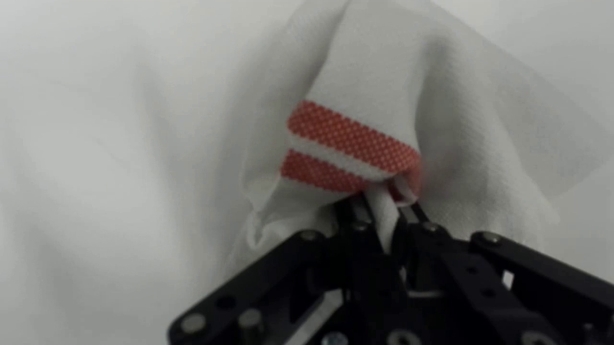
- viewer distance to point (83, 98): 165 mm
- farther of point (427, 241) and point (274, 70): point (274, 70)
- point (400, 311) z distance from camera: 81 mm
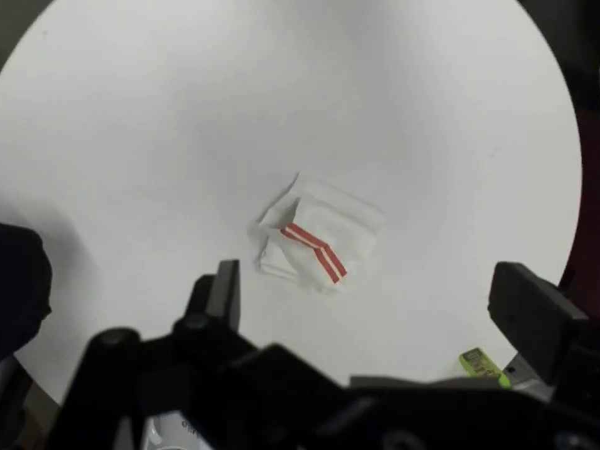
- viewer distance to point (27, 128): 585 mm
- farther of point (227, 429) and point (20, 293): point (20, 293)
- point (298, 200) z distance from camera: 662 mm
